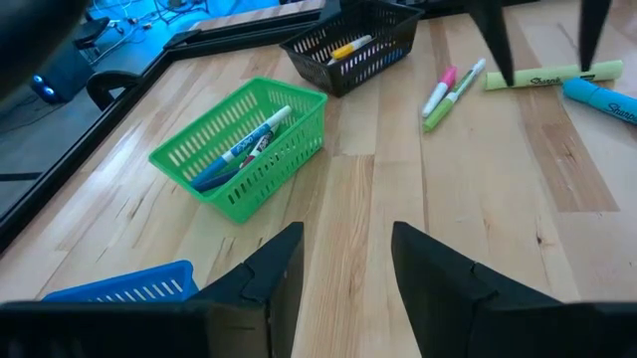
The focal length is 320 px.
If the blue marker @ 609,100 were pushed a little toward the right edge of the frame, would it get farther from the centre?
yes

To back away from the pink marker @ 448,80, should the gripper move toward the left or right side of the image?
left

A sideways reach starts at the pink marker @ 448,80 and ends at the blue marker @ 609,100. Which image direction is that, left or right?
right

Right or left: which direction should I push the green marker @ 443,108 to close its gap with the photo's centre line?
left

